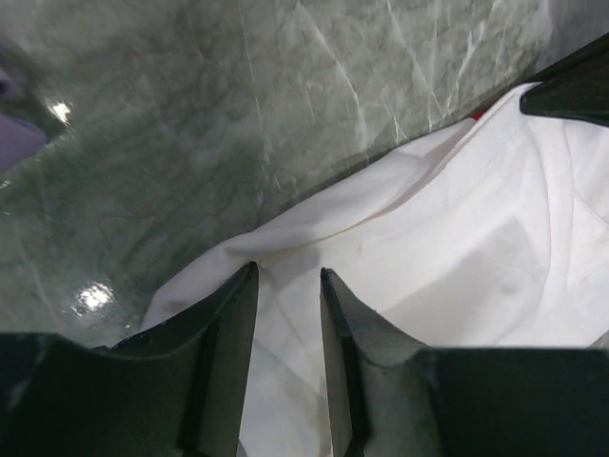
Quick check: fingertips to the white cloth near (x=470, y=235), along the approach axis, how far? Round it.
0.05 metres
